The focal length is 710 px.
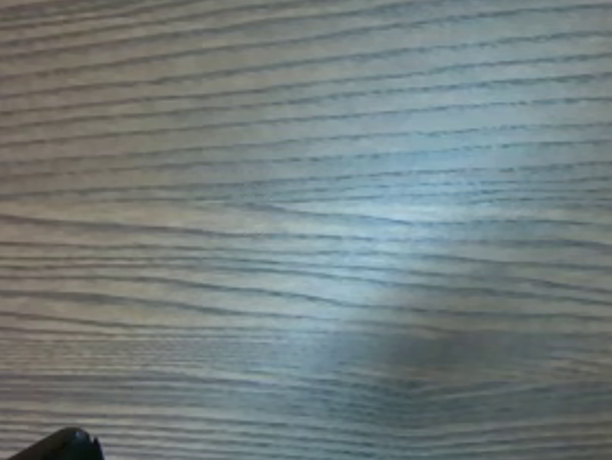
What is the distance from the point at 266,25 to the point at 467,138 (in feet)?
0.32

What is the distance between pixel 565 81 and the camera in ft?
0.93

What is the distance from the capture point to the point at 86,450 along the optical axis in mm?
96

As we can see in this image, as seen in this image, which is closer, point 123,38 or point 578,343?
point 578,343

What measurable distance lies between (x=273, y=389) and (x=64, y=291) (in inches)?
3.89

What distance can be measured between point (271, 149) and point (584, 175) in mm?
132

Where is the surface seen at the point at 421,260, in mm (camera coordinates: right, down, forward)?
(49, 13, 291)

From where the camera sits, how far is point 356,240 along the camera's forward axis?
29.7cm

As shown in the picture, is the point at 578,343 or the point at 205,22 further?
the point at 205,22

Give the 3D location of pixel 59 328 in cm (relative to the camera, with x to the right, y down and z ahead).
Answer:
(-10.2, 4.1, 31.8)

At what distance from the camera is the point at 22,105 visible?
0.32 metres

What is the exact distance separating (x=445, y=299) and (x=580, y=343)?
0.191 feet

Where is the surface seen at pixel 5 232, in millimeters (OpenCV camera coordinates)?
(-127, 1, 323)

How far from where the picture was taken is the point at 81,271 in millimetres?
317

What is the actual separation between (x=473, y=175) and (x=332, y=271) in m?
0.07

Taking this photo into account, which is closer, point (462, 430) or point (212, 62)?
point (462, 430)

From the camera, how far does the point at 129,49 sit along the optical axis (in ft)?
1.04

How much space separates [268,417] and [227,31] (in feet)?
0.54

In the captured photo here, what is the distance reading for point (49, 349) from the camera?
318 millimetres

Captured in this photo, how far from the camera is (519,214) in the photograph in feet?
0.93

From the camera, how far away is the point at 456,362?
288 mm
